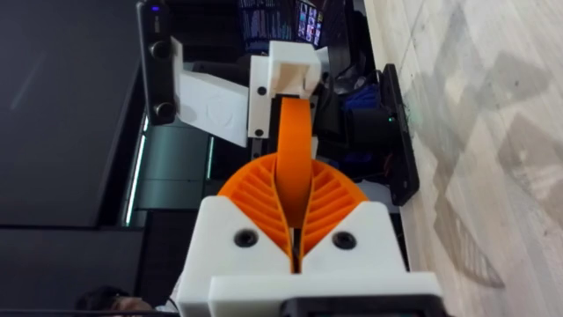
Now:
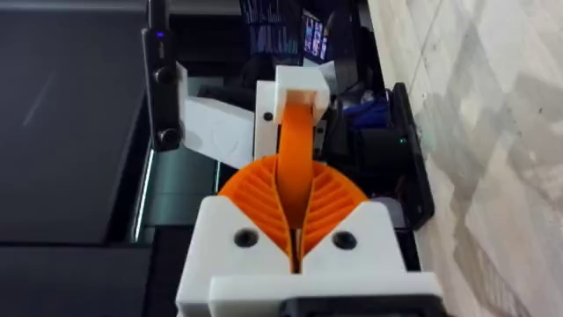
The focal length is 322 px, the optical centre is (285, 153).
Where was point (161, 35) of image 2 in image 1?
[156, 9]
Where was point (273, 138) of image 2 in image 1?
[266, 112]
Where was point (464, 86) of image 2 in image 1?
[450, 64]
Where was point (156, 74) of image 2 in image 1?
[151, 48]
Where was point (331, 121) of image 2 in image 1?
[322, 98]
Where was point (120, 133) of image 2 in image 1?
[110, 116]
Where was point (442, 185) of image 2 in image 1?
[426, 161]
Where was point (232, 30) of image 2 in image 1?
[225, 13]
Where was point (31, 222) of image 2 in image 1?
[20, 204]
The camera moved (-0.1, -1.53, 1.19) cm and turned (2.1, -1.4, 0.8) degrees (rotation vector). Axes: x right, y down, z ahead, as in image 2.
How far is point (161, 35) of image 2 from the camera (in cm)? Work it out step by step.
Same point in image 1: (156, 9)
Lens distortion: small
Without the rotation = (156, 9) rotated by (-2.1, 1.4, -0.8) degrees = (165, 26)
Disparity in y = 26 - 35 = -9 px, too small to triangulate
Depth by eye ≈ 29.1 cm
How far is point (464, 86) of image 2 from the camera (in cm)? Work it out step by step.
Same point in image 1: (450, 64)
Lens distortion: small
Without the rotation = (450, 64) rotated by (-2.1, 1.4, -0.8) degrees = (457, 73)
Disparity in y = 73 - 86 = -13 px
Pixels from centre = 73 - 153 = -80 px
Depth = (focal length × move down - pixels from centre × move ahead) / disparity = (322 × (-1.53) - (-80) × 1.19) / (-13) = (-492.66 - (-95.2)) / (-13) = -397.46 / (-13) = 30.6 cm
